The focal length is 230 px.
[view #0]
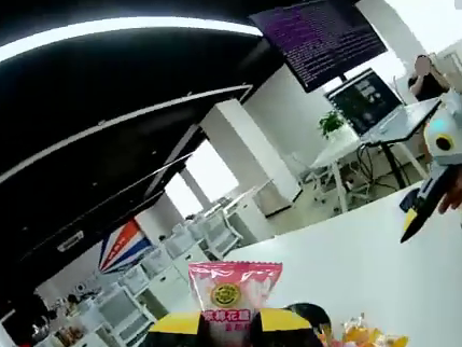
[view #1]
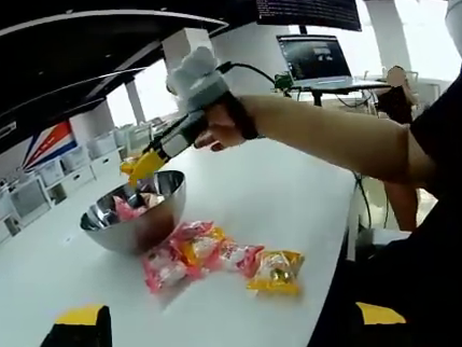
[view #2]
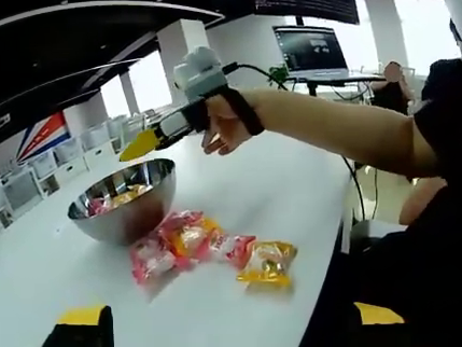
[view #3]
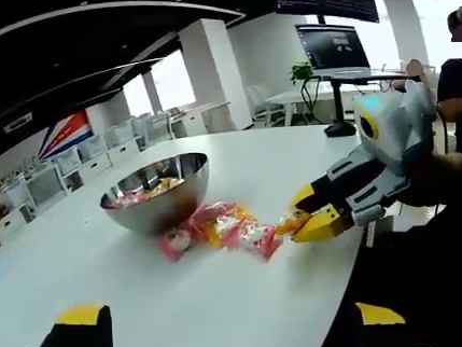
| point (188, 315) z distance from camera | 0.20 meters |
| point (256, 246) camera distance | 0.26 meters |
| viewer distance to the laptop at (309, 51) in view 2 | 0.84 meters |
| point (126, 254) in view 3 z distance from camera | 0.33 meters |
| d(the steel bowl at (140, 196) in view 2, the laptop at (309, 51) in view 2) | 0.92 meters |
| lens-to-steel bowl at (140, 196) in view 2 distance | 0.27 meters |
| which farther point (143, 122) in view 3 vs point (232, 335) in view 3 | point (143, 122) in view 3 |
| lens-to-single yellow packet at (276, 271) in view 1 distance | 0.22 meters |
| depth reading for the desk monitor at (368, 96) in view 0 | 0.80 meters |
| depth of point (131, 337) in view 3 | 0.18 meters |
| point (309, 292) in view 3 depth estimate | 0.19 meters |
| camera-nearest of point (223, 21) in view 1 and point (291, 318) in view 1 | point (291, 318) in view 1 |
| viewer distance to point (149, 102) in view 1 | 5.52 meters |
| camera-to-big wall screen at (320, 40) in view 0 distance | 0.72 meters |
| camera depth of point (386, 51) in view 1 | 2.99 meters |
